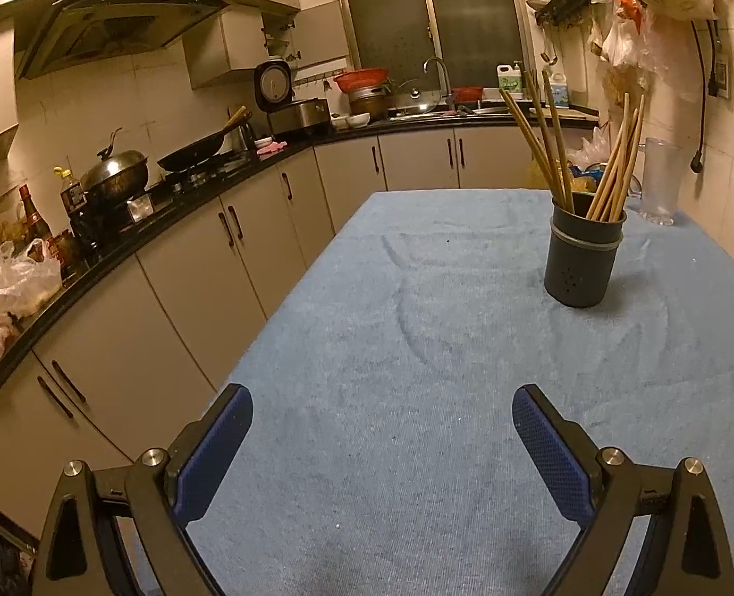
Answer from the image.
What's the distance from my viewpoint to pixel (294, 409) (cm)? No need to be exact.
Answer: Somewhere near 25 cm.
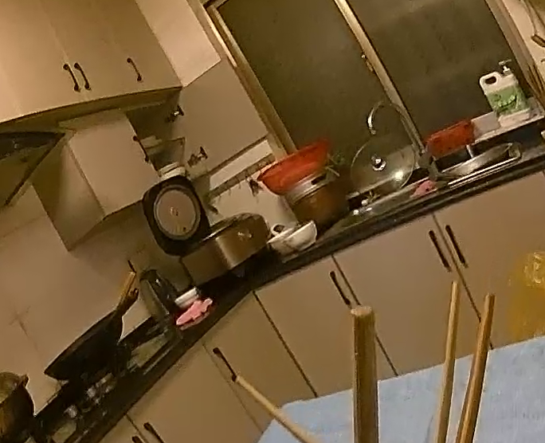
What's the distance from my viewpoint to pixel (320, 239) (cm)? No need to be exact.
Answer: Somewhere near 171 cm.
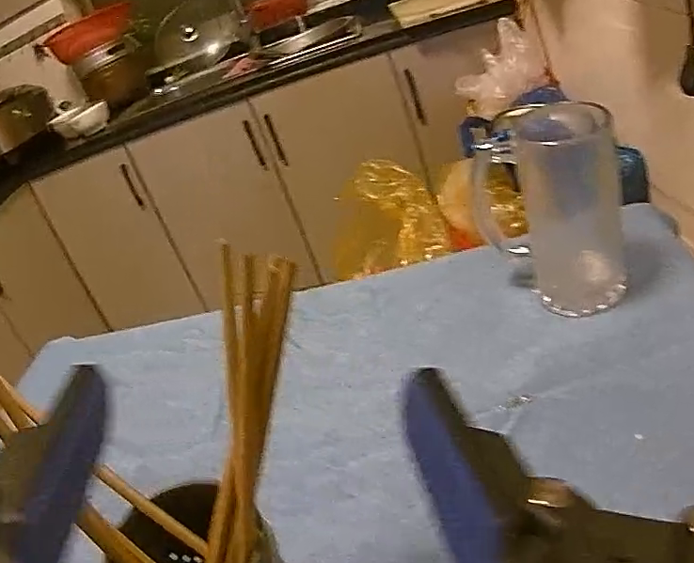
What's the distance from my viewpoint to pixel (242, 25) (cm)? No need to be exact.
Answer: Somewhere near 169 cm.
